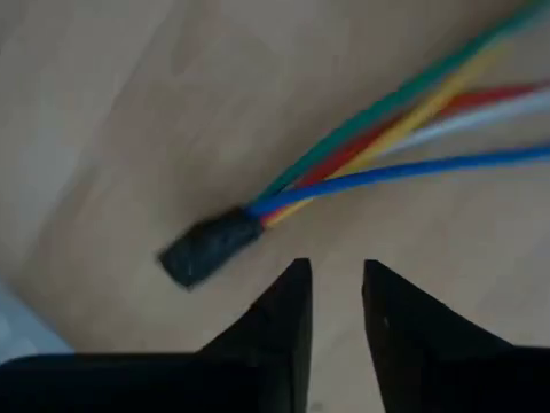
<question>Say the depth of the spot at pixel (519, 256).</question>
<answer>0.17 metres</answer>
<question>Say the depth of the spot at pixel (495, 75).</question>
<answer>0.14 metres</answer>
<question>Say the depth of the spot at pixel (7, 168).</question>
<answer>0.17 metres</answer>
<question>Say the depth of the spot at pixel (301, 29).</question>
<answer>0.15 metres</answer>
